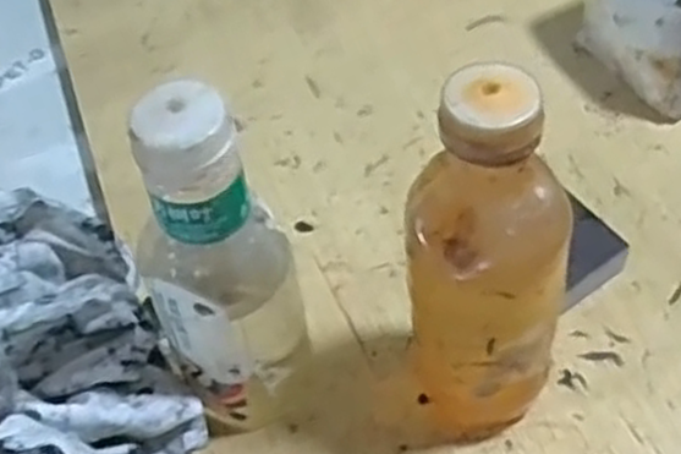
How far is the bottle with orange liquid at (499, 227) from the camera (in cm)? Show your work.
Edge pixels: (489, 61), (489, 434)
True span ~ 17.1 cm
Span in the image = 434 - 61 = 373 px
Focal length ~ 970 px
Distance = focal length * true span / span in the image = 970 * 17.1 / 373 = 44.5 cm
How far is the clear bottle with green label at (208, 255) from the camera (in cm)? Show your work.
Edge pixels: (157, 86), (263, 424)
True span ~ 16.4 cm
Span in the image = sqrt((263 - 157)**2 + (424 - 86)**2) = 354 px
Distance = focal length * true span / span in the image = 970 * 16.4 / 354 = 44.9 cm
